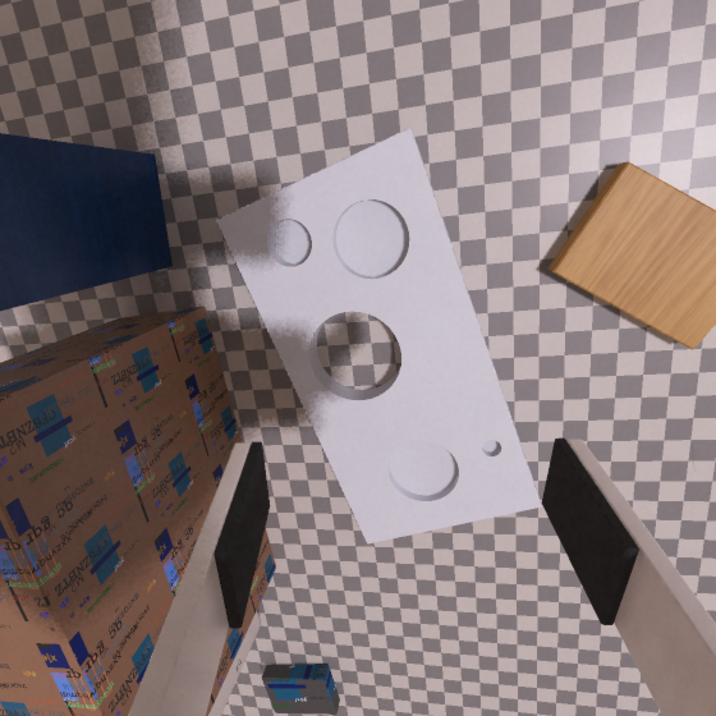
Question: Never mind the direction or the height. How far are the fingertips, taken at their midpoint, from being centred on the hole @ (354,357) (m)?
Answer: 0.05 metres.

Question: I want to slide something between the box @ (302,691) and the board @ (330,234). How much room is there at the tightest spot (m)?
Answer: 0.14 metres.

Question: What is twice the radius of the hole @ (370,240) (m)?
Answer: 0.04 metres.

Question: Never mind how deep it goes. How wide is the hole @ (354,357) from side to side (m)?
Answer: 0.05 metres.

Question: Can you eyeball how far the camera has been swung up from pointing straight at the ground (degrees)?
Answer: 22 degrees.

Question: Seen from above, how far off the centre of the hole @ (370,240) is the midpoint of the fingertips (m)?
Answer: 0.05 metres.

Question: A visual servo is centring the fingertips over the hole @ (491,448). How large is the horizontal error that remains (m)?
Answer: 0.09 metres.

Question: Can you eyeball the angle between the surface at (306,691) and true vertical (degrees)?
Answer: 90 degrees.

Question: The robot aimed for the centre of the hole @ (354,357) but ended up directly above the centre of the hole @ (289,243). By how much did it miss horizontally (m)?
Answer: 0.07 metres.

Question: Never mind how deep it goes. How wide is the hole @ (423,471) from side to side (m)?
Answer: 0.04 metres.

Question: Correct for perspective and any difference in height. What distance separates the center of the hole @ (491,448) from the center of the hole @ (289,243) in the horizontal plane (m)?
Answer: 0.16 metres.

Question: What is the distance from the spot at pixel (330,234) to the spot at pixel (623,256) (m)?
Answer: 0.14 metres.

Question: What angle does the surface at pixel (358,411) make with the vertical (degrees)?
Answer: 90 degrees.

